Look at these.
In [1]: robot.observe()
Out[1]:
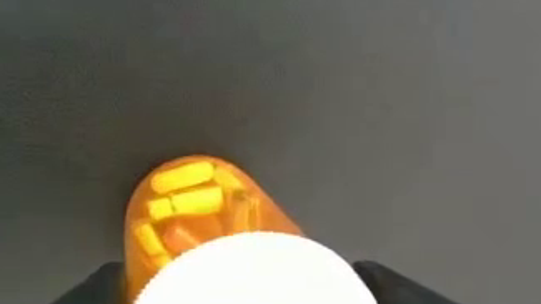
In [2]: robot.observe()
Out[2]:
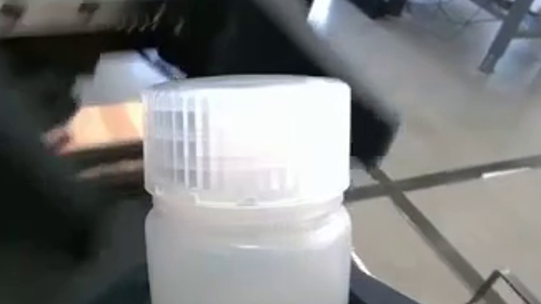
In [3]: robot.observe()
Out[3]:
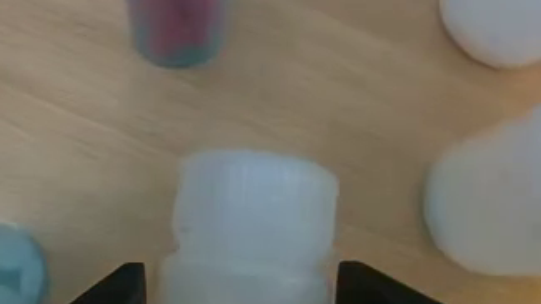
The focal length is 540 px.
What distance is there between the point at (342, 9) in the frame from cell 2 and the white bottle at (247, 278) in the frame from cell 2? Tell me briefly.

Best guess: 338.9 cm.

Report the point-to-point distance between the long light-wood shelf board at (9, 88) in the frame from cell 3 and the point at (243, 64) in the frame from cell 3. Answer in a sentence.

I get 5.7 cm.

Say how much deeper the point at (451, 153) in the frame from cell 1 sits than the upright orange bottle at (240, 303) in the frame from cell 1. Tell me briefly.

8.5 cm, approximately.

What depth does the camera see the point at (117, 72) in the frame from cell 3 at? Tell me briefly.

Roughly 12.9 cm.

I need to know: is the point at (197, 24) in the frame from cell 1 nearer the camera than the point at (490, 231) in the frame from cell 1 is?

yes

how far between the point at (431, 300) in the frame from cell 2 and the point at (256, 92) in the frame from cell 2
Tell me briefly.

Around 171.9 cm, point to point.

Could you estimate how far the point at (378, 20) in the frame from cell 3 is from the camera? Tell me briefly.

Somewhere near 14.4 cm.

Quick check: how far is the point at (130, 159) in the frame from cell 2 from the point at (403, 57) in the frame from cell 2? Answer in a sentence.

My estimate is 249.9 cm.

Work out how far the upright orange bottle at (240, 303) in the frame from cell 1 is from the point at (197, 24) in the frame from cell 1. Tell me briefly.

7.5 cm or so.

